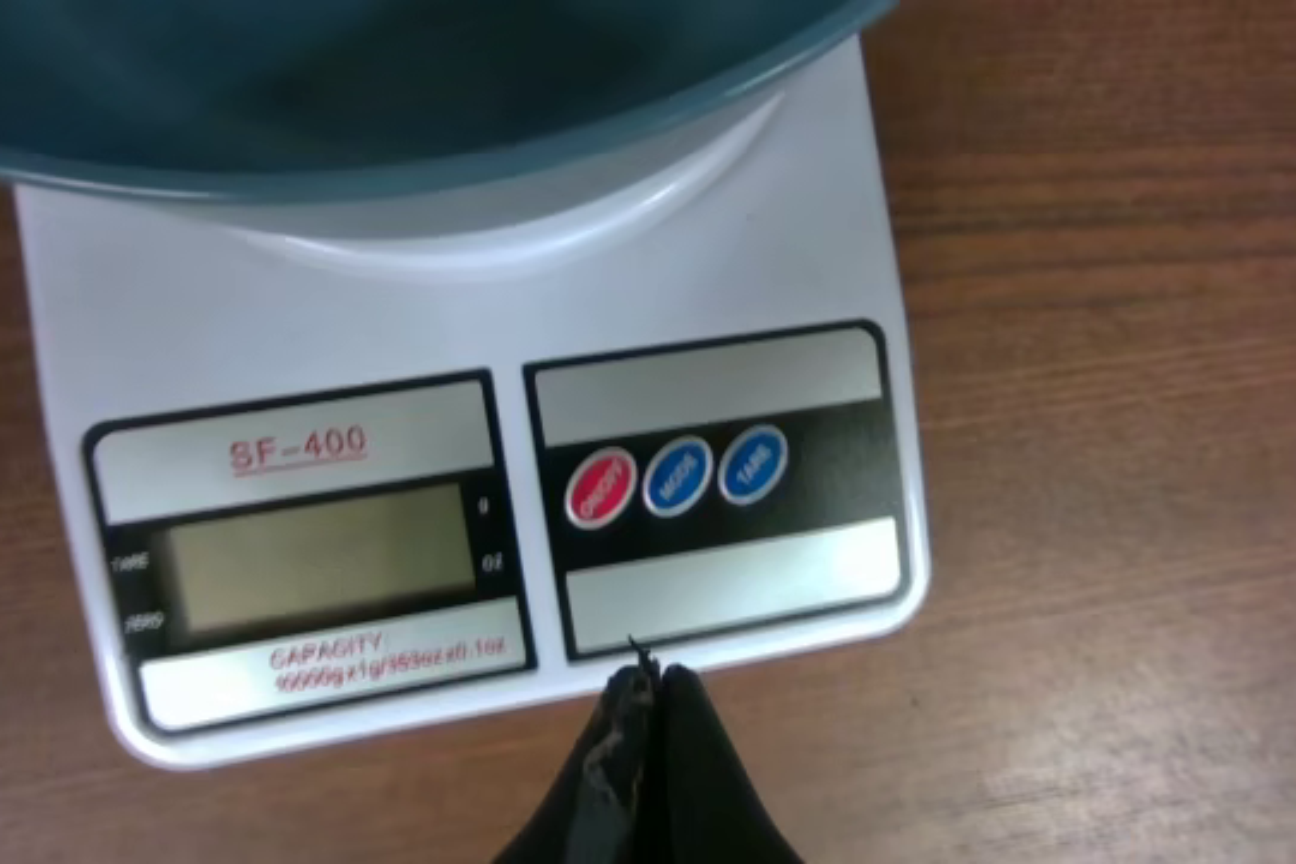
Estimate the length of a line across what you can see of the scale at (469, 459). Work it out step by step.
Physical span ≈ 15.3 cm
Opposite edges: (59, 486), (905, 335)
Span in pixels = √((905 − 59)² + (486 − 335)²) = 859 px
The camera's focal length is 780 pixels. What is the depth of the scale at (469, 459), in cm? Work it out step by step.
Depth = focal length × physical span / span in pixels = 780 × 15.3 / 859 = 13.9 cm
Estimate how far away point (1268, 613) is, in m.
0.183
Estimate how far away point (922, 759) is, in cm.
16.9
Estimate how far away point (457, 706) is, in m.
0.143
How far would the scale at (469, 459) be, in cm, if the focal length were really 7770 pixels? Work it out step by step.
Depth = focal length × physical span / span in pixels = 7770 × 15.3 / 859 = 138.4 cm
